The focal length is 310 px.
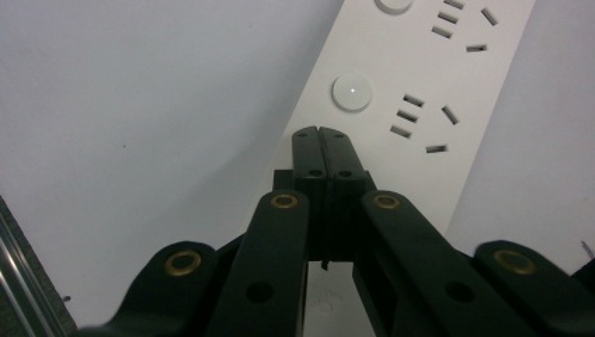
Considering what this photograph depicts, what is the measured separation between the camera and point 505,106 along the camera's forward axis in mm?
145

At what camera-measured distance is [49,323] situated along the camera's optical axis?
134 mm

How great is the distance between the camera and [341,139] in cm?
9.7

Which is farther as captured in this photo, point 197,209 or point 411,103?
point 197,209

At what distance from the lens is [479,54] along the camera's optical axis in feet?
0.373

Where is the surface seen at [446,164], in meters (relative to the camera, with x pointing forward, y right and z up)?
(0.109, 0.054, 0.001)

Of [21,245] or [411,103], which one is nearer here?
[411,103]

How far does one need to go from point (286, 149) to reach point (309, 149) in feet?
0.042

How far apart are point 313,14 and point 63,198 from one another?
147 mm

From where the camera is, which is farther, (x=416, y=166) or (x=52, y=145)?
(x=52, y=145)

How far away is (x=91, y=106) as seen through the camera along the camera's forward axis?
0.477 ft

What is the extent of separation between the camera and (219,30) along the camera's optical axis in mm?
149

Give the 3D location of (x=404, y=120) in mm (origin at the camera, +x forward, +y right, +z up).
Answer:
(111, 39, 18)

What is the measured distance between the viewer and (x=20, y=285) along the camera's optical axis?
13.6cm

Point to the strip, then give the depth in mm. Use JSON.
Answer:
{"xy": [423, 91], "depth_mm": 112}

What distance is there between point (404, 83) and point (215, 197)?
0.093 m

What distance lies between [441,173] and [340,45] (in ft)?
0.196

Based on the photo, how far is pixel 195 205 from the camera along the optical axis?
0.457ft
